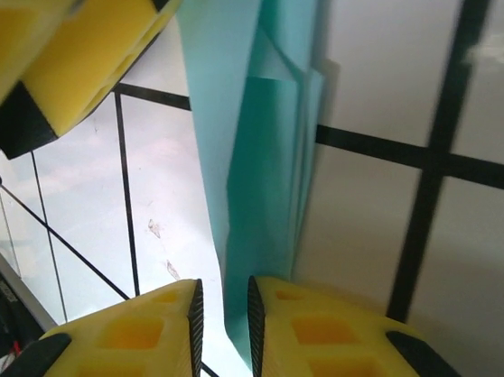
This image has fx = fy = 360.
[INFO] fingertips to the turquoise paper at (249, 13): 7 cm
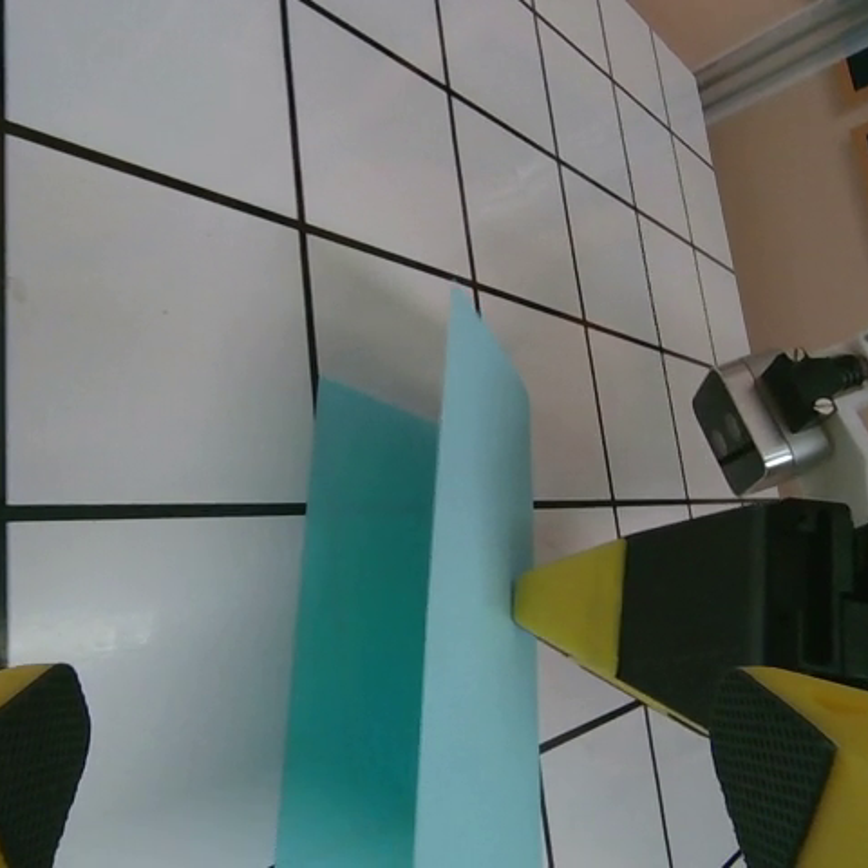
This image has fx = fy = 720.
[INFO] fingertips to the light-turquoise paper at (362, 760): 15 cm
